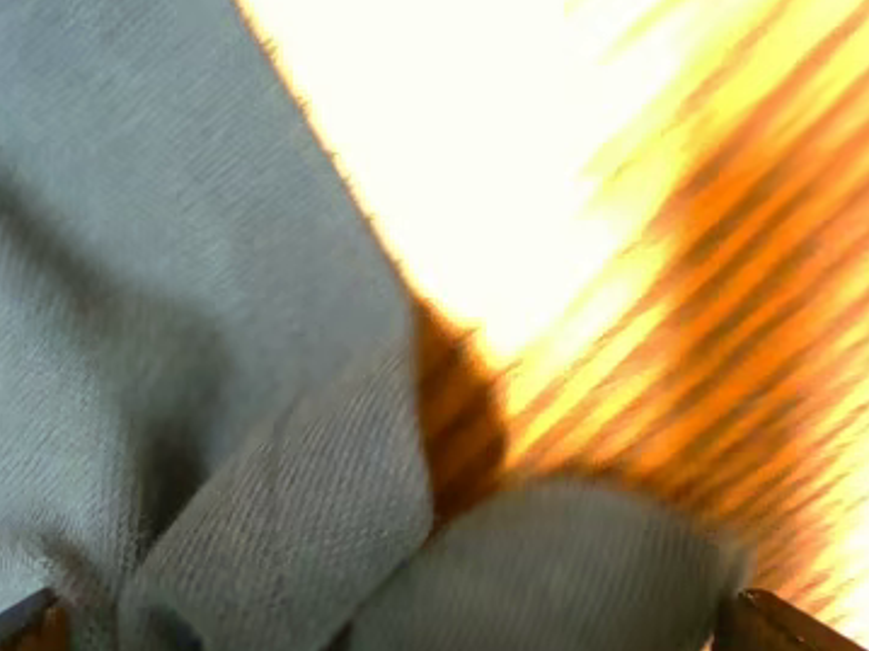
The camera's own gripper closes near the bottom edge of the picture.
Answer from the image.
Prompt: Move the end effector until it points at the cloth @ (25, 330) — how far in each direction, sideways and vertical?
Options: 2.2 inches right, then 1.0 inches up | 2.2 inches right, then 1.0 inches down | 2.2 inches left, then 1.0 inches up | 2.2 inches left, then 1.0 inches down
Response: 2.2 inches left, then 1.0 inches up

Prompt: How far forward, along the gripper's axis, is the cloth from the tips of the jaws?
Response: 1.3 inches

